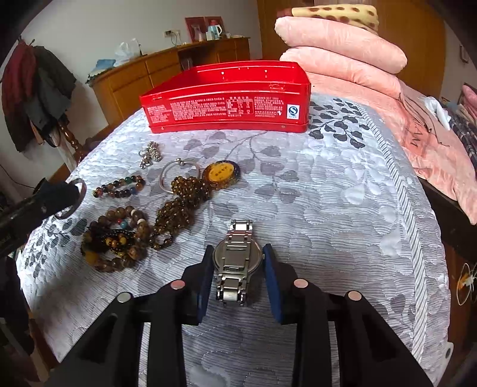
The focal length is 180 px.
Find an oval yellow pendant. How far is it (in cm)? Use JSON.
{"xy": [222, 174], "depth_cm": 17.3}
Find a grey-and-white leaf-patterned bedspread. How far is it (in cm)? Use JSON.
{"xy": [335, 195], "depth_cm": 15.0}
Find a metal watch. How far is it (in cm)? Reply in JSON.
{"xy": [237, 255], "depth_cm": 10.7}
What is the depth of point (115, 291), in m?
0.111
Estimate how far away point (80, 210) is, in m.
0.176
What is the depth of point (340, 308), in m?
0.062
